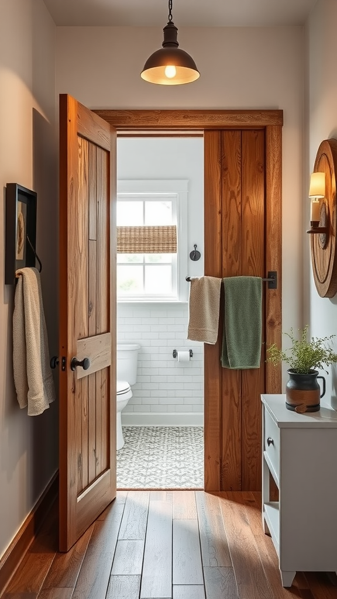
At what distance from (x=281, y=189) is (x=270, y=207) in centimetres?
12

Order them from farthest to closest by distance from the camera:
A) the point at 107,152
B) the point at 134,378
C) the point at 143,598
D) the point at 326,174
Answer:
the point at 134,378
the point at 107,152
the point at 326,174
the point at 143,598

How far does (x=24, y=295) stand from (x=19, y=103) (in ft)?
2.81

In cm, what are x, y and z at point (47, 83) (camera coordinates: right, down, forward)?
(-66, -117, 295)

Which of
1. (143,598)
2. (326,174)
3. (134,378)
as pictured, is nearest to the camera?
(143,598)

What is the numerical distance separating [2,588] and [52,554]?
35 centimetres

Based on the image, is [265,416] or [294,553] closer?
[294,553]

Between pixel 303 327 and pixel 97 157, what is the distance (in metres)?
1.52

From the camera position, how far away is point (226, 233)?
321 cm

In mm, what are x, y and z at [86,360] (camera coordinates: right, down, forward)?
(-391, 290, 2607)

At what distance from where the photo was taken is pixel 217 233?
126 inches

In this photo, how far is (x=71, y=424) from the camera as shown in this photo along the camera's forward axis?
8.37ft

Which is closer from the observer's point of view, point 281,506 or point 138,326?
point 281,506

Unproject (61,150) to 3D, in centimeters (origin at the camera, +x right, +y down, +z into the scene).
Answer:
(-49, -68, 248)

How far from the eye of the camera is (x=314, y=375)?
2.34 m

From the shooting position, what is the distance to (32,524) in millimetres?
2598

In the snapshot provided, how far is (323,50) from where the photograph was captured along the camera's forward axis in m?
2.73

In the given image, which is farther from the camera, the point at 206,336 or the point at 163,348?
the point at 163,348

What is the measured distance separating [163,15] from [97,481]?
8.39 feet

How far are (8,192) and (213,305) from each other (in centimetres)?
139

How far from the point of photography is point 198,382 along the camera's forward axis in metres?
4.58

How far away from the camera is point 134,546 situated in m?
2.52

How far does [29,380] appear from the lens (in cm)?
234
